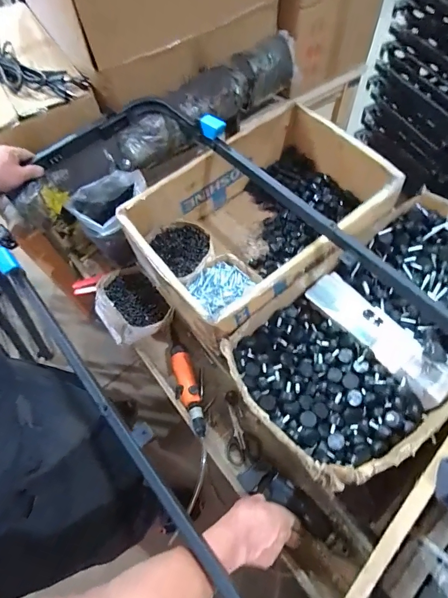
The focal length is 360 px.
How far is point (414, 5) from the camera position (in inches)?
50.32

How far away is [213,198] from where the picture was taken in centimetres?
92.2

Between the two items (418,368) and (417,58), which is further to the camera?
(417,58)

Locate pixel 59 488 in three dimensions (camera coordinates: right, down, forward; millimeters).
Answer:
(-257, 298, 559)

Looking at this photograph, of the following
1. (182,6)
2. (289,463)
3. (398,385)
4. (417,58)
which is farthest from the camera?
(417,58)

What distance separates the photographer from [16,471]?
17.46 inches

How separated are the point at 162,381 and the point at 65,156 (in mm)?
554

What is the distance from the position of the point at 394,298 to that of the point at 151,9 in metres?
0.995

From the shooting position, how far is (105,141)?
84.1 centimetres

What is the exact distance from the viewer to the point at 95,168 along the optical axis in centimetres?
84.1

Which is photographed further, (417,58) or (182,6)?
(417,58)

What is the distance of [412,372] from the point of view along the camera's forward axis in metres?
0.619

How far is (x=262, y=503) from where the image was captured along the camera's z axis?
58.3 centimetres

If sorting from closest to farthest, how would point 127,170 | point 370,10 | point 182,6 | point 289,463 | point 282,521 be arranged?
point 282,521 < point 289,463 < point 127,170 < point 182,6 < point 370,10

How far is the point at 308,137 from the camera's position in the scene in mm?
865

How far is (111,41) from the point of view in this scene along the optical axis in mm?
1037

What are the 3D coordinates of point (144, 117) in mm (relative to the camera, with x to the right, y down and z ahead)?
(-191, -437, 863)

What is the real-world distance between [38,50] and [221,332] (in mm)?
868

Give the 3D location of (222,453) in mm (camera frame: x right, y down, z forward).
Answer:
(-4, 310, 717)

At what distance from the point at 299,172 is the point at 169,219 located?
36.3cm

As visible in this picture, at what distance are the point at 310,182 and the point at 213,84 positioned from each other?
365mm

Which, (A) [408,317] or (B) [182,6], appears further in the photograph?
(B) [182,6]

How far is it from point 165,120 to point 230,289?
0.452 metres
